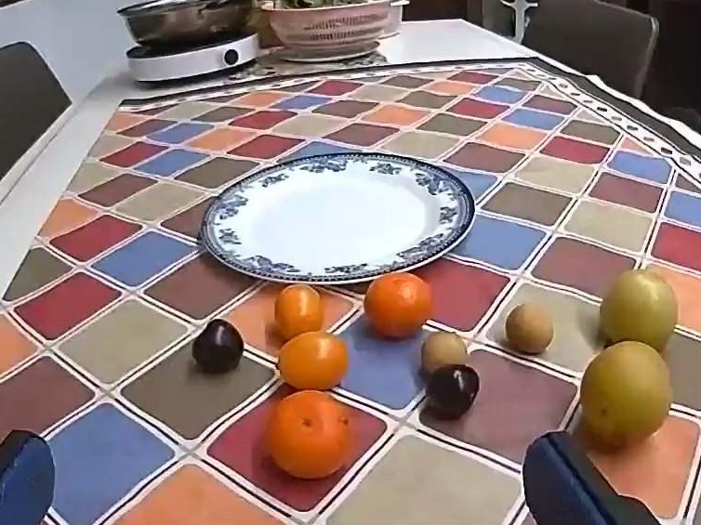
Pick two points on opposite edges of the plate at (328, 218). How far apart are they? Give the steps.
Real size ≈ 21.7 cm
Edges: (202, 239), (472, 197)
Size in pixels = √((472 − 202)² + (239 − 197)²) = 273 px
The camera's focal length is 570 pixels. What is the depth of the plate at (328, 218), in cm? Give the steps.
Distance from the camera = focal length × real size ÷ size in pixels = 570 × 21.7 ÷ 273 = 45.3 cm
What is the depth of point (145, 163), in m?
0.638
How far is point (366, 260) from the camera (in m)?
0.397
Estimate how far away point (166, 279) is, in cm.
41.7
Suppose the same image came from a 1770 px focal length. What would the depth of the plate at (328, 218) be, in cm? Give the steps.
Distance from the camera = focal length × real size ÷ size in pixels = 1770 × 21.7 ÷ 273 = 140.7 cm
